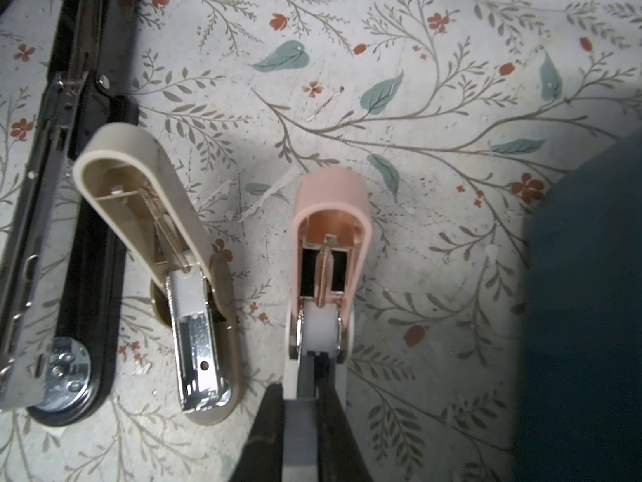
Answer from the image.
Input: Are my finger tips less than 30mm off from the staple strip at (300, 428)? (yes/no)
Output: Yes
